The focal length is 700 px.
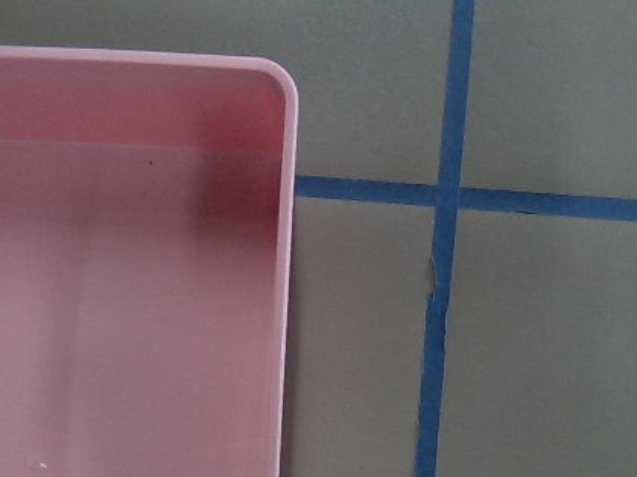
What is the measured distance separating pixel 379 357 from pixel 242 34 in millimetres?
169

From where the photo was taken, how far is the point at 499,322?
331mm

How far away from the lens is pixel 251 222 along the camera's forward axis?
13.27 inches

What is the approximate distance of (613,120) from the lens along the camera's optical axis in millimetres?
336

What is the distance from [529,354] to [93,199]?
0.221 m

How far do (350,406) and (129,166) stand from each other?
0.514ft

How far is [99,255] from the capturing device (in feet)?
1.109

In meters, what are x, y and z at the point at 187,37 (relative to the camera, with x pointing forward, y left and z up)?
(0.346, 0.064, 0.098)

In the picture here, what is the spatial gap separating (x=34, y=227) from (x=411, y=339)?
0.190 meters

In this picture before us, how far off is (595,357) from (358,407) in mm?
113

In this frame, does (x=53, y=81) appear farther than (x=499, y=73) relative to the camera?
No

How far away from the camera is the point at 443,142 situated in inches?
13.31

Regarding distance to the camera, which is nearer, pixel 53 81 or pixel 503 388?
pixel 53 81

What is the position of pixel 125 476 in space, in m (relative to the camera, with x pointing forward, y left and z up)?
(0.330, 0.092, -0.114)

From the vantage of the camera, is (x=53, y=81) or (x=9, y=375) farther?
(x=9, y=375)

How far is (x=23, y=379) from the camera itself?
335 mm

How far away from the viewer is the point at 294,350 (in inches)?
13.12

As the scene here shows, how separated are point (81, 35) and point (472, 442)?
27.2 cm

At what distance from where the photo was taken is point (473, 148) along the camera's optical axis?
0.337 metres

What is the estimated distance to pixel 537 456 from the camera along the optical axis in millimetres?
326

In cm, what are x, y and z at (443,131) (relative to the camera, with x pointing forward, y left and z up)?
(33.8, -5.9, 5.1)
